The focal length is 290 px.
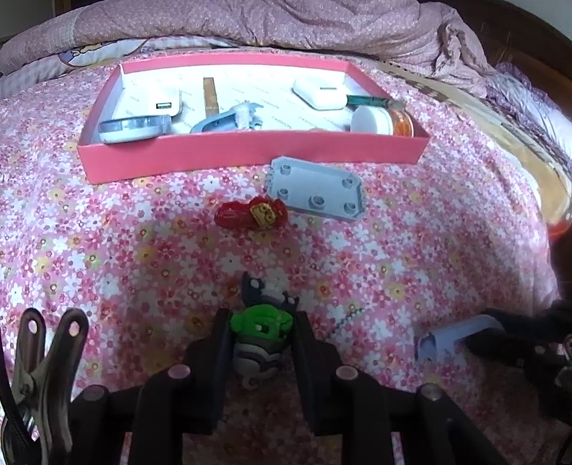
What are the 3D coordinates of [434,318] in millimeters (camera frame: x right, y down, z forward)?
(93, 51, 152)

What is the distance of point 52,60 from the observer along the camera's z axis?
0.47 m

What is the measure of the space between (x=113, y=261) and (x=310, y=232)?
0.384 ft

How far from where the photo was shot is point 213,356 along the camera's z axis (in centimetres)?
8.4

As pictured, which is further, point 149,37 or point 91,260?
point 149,37

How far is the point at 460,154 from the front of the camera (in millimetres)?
283

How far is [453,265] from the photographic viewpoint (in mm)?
182

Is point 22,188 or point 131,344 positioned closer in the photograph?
point 131,344

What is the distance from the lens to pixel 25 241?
126 millimetres

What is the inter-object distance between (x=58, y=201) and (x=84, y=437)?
0.556 ft

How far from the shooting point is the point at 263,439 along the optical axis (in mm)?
97

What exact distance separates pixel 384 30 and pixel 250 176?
73.3cm

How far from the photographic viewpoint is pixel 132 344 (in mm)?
112

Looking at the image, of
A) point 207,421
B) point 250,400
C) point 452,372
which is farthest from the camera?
point 452,372

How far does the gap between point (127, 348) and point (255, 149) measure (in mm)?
145

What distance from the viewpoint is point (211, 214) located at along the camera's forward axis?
0.17 meters

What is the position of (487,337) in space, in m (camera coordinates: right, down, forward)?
(0.123, 0.060, 0.130)

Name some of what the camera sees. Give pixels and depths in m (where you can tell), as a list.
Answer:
- white charger (162,102): 0.192 m
- bunched quilt (271,17): 0.626 m
- wooden stick (209,94): 0.238 m
- thin bead chain (347,316)
- pink tray (252,151): 0.188 m
- white lid (382,120): 0.209 m
